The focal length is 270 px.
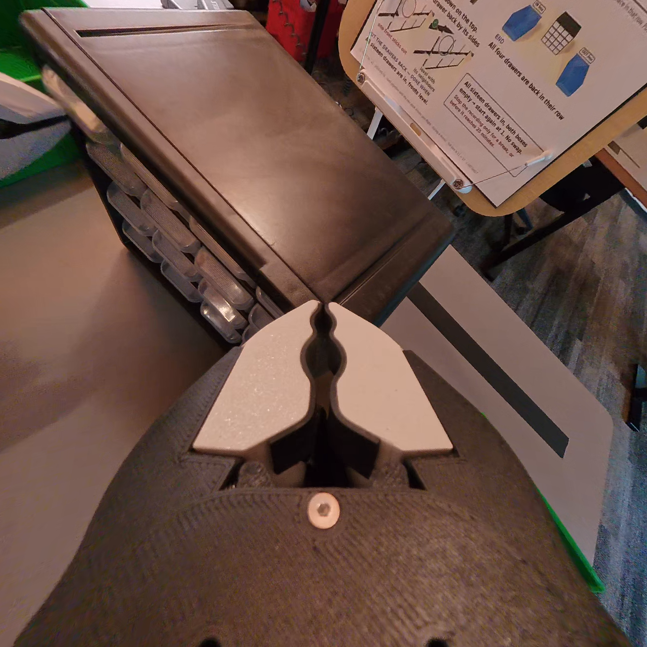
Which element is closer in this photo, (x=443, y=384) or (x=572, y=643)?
(x=572, y=643)

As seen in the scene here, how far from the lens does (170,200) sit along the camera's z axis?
7.07 inches

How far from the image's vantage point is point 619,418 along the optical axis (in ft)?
5.61

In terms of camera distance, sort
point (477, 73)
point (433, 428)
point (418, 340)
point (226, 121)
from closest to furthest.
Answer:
point (433, 428)
point (226, 121)
point (477, 73)
point (418, 340)

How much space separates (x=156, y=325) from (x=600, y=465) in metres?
0.76

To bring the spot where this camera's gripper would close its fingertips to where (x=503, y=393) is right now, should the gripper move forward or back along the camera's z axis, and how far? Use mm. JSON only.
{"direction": "forward", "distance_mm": 327}

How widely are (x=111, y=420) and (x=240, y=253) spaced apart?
0.24m

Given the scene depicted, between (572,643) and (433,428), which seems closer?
(572,643)

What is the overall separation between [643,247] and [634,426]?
7.846 ft

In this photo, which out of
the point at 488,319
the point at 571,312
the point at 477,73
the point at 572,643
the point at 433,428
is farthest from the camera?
the point at 571,312

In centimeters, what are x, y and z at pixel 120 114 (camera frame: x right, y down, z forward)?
(-10.9, -11.3, 14.6)

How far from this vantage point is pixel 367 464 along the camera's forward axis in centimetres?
7.2

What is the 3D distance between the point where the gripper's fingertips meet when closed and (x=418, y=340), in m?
0.34

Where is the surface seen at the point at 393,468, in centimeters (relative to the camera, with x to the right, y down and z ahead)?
(1.6, 3.3, 6.1)

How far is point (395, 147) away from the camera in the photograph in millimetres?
1822

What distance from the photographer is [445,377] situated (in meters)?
0.44

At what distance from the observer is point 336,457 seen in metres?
0.33

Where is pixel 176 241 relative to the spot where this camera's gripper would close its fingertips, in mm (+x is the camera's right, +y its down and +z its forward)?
(-113, -55, 65)

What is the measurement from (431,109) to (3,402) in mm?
553

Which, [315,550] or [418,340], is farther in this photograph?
[418,340]

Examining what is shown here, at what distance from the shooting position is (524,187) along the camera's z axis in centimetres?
33.2

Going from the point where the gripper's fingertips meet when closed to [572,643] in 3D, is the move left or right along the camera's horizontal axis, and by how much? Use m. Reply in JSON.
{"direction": "right", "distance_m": 0.034}

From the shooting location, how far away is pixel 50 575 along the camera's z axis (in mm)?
219

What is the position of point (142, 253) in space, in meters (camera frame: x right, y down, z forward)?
(-0.208, -0.080, 0.312)

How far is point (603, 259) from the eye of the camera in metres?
2.44

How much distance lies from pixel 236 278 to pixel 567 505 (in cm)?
60.4

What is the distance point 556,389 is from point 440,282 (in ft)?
1.00
